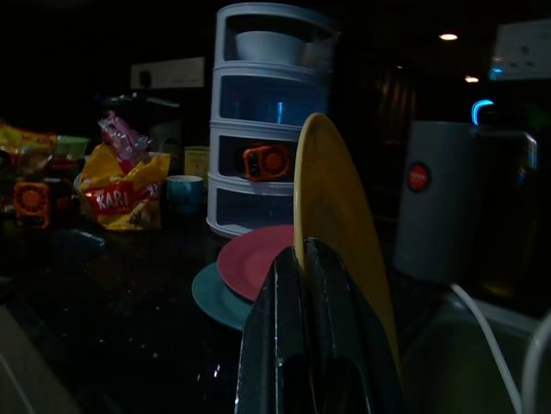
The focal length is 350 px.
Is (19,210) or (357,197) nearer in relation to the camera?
(357,197)

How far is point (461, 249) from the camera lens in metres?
0.516

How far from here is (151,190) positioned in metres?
0.675

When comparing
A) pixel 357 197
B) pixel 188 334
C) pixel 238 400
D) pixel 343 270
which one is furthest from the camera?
pixel 188 334

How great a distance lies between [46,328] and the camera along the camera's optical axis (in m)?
0.347

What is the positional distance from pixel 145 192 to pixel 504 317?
0.627 metres

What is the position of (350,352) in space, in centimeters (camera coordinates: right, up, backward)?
(1.4, -2.9, -6.6)

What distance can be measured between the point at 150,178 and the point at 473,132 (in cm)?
55.6

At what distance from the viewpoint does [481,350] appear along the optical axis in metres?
0.471

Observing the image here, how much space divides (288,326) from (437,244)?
1.675 feet

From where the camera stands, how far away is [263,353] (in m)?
0.067

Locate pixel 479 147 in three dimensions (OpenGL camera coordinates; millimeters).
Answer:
(283, 76, -482)

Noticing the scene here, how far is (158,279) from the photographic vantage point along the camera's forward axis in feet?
1.552

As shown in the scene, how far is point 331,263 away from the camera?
8.8 cm

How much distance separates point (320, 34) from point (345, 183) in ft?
1.663

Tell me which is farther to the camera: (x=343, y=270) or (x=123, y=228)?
(x=123, y=228)

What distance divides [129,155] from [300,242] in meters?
0.642

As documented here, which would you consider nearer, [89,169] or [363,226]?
[363,226]

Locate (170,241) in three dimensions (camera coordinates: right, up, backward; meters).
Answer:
(-0.190, -0.072, -0.622)

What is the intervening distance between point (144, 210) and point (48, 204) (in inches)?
6.52

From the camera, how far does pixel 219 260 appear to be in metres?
0.490

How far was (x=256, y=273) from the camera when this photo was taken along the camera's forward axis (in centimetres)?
49.1

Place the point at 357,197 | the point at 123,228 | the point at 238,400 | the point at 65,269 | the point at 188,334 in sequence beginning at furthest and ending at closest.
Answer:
the point at 123,228 > the point at 65,269 > the point at 188,334 > the point at 357,197 > the point at 238,400
